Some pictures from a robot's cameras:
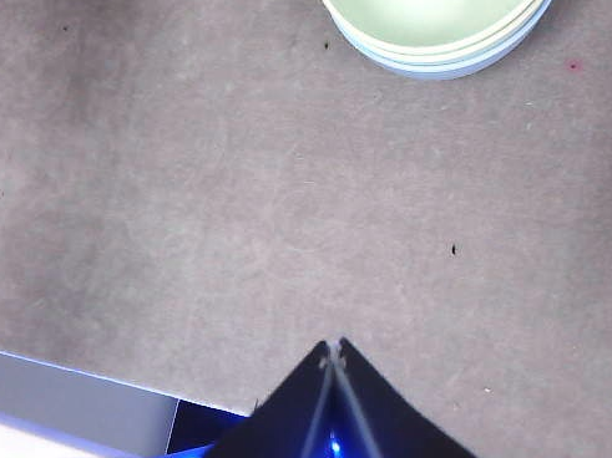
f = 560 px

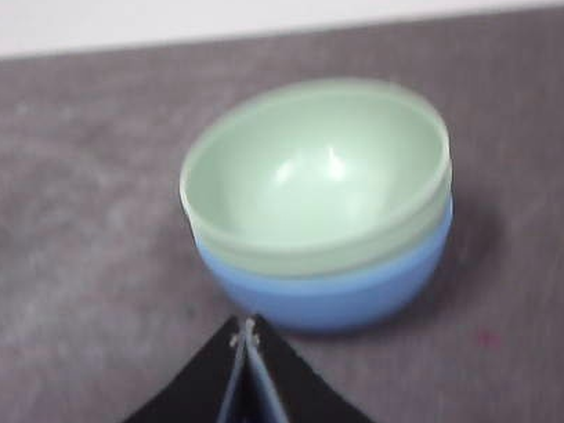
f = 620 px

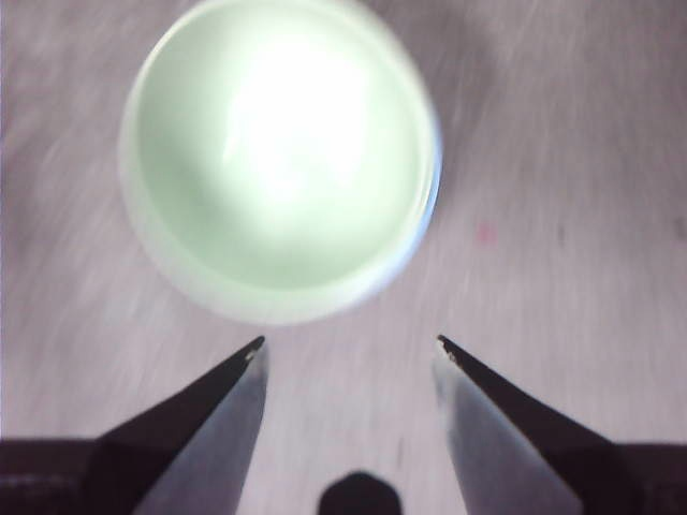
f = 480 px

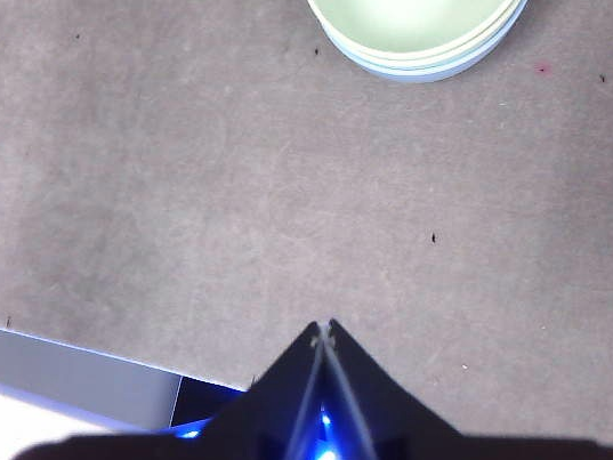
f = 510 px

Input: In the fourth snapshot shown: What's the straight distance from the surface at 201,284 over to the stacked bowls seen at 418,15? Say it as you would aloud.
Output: two hundred fifty-two millimetres
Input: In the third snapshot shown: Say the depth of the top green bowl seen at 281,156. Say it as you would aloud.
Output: two hundred eighty-seven millimetres
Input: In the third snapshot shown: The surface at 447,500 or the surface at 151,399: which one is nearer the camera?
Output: the surface at 447,500
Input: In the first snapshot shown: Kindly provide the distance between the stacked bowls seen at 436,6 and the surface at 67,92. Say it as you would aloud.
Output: two hundred eighty-four millimetres
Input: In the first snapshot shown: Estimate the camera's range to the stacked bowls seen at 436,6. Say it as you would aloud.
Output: three hundred sixty-seven millimetres
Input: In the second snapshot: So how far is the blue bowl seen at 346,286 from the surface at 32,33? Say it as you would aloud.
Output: seven hundred fifty-nine millimetres
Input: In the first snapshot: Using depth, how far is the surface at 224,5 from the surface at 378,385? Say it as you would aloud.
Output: three hundred seventy-nine millimetres
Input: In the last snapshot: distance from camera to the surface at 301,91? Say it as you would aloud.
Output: three hundred ninety millimetres
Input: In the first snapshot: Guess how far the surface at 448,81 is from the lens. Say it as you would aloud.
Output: three hundred sixty-five millimetres
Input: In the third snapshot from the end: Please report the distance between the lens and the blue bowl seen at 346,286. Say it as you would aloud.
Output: two hundred eighty-two millimetres
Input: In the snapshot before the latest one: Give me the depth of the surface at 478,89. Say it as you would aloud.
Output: two hundred sixty-two millimetres
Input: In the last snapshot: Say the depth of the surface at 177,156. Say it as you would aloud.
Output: four hundred twelve millimetres
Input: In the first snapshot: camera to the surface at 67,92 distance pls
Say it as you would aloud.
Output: four hundred fifty-one millimetres
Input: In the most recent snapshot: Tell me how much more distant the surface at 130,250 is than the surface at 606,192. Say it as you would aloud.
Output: ninety-two millimetres
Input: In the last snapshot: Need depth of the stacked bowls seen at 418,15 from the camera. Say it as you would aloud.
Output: three hundred sixty-four millimetres
